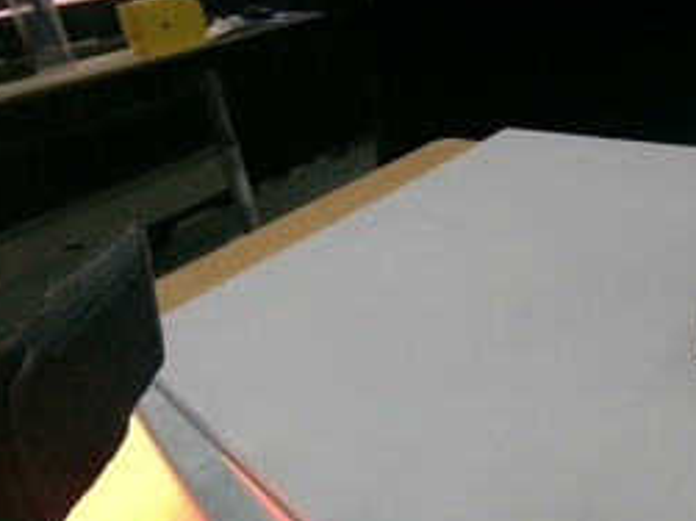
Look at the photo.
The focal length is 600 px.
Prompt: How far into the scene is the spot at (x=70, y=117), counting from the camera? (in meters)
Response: 1.751

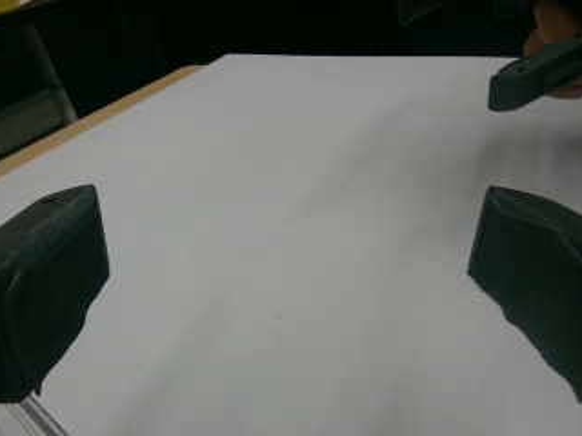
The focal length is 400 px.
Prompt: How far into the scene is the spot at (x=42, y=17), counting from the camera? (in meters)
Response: 1.075

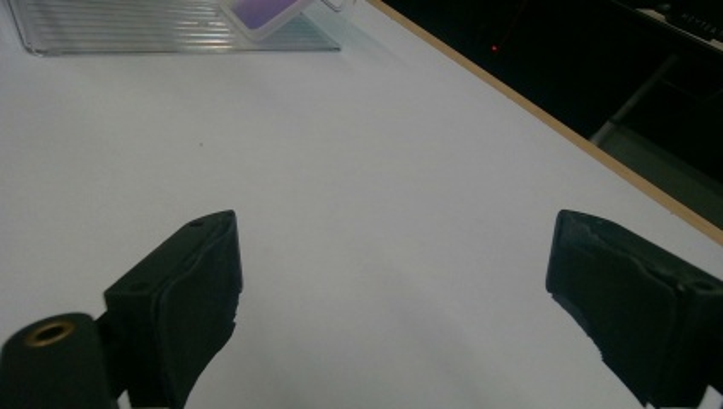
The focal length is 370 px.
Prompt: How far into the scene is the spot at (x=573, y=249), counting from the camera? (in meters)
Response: 0.086

